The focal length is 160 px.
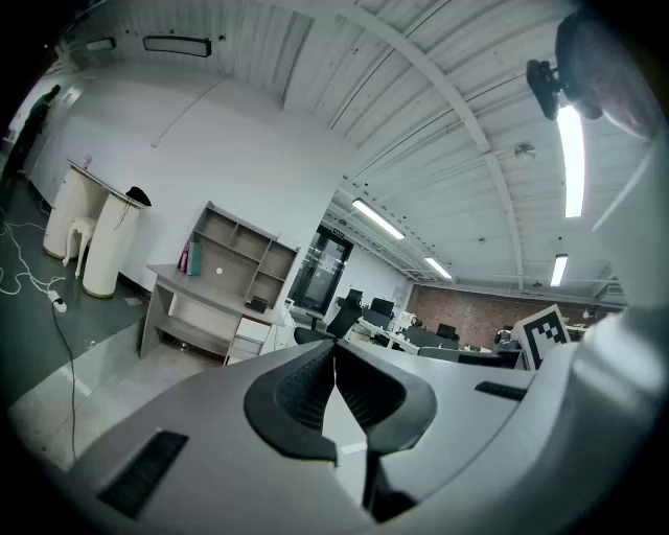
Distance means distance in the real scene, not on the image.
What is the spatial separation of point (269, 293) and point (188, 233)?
0.894 metres

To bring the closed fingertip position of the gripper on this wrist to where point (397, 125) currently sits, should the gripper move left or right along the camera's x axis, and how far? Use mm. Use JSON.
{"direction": "right", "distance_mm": 707}

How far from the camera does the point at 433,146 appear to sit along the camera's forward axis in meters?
1.413

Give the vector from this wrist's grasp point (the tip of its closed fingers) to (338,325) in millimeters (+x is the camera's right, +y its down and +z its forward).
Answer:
(43, 724, 1838)

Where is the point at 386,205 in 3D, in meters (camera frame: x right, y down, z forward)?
(0.993, -1.146, 2.827)

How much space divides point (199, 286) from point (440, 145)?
2.686m

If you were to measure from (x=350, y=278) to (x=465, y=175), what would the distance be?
148.28 inches

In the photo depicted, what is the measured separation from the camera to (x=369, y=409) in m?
0.067

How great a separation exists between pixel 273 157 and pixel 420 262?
4.624 m

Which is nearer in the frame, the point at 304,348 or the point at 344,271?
the point at 304,348

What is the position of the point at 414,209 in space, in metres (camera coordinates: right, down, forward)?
(1.463, -1.018, 2.611)

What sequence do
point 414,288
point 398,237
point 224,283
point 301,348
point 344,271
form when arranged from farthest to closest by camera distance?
point 414,288 → point 344,271 → point 398,237 → point 224,283 → point 301,348

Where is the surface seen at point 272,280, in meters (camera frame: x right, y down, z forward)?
(-0.568, 0.142, 1.388)

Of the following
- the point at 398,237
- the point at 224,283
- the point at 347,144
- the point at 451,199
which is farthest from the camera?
the point at 398,237

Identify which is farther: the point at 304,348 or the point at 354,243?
the point at 354,243

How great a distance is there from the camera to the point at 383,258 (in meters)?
4.843

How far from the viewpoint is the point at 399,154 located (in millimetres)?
1714

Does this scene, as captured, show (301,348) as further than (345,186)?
No

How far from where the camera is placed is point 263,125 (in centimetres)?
128.2

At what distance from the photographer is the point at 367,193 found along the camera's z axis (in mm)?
2735

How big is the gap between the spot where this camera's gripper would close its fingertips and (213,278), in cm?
148.1

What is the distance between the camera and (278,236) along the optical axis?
1396mm

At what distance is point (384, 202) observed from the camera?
9.081ft

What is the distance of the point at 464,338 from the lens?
11.576ft

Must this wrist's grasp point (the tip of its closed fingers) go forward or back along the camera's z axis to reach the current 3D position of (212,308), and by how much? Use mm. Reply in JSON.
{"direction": "forward", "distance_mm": 717}

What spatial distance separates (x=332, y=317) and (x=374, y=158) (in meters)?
4.058

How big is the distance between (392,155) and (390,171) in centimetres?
30.2
